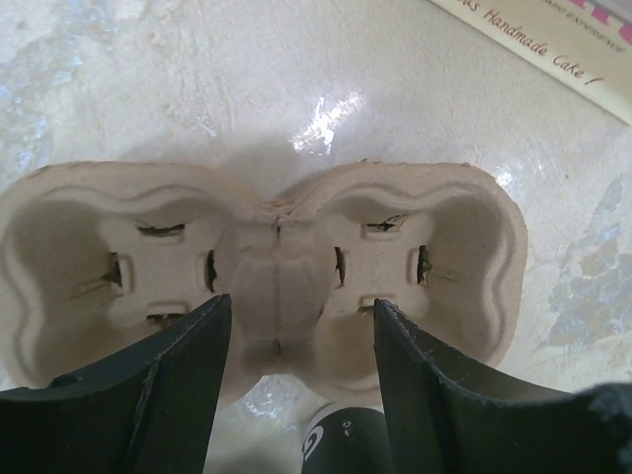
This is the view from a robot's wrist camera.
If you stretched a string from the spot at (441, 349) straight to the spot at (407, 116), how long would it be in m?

Approximately 0.160m.

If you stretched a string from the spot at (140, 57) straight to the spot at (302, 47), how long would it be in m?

Approximately 0.083m.

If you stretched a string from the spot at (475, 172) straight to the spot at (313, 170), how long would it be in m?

Approximately 0.091m.

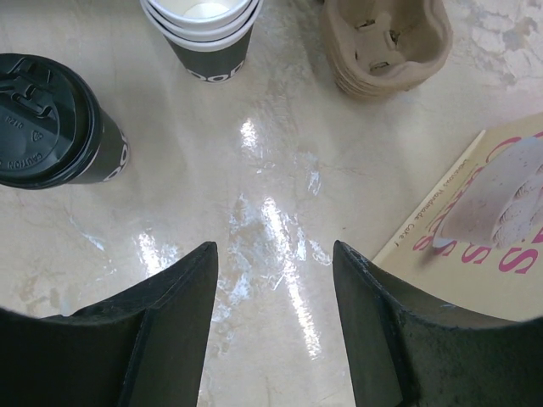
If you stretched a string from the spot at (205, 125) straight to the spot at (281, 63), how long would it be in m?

Approximately 0.103m.

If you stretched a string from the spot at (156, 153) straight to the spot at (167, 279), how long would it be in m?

Approximately 0.261m.

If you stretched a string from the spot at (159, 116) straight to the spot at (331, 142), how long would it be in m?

Approximately 0.177m.

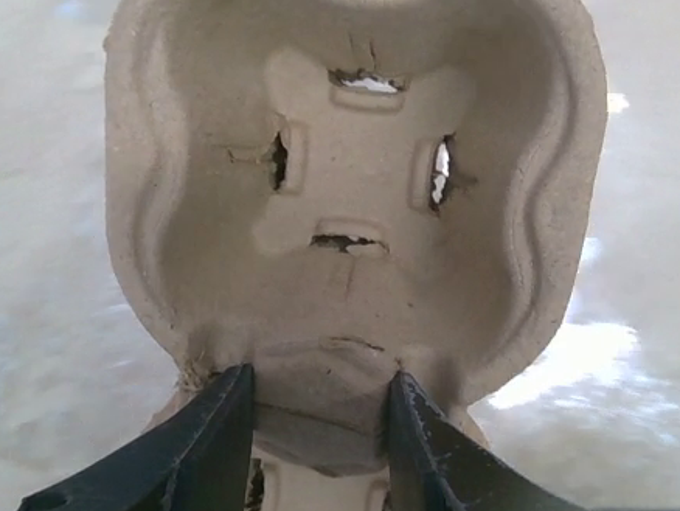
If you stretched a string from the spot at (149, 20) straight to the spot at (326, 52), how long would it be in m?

Approximately 0.041m.

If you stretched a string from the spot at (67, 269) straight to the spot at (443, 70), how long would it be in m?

Approximately 0.199m.

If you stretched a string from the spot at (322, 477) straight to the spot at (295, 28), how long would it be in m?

Approximately 0.114m.

